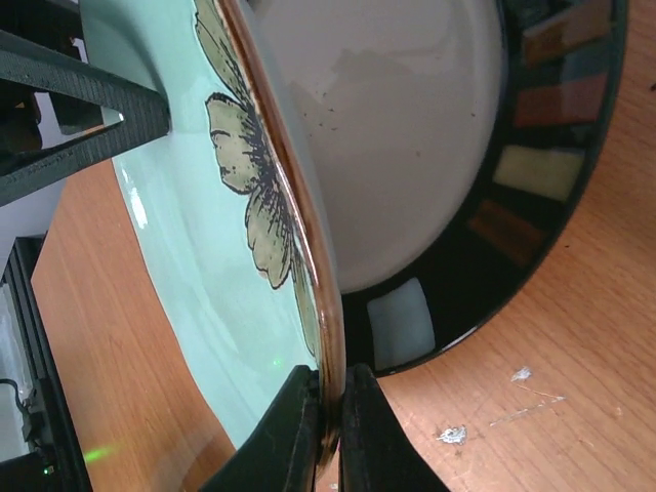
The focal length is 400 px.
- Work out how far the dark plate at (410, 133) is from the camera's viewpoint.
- approximately 0.166 meters
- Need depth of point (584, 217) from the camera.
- approximately 0.134 meters
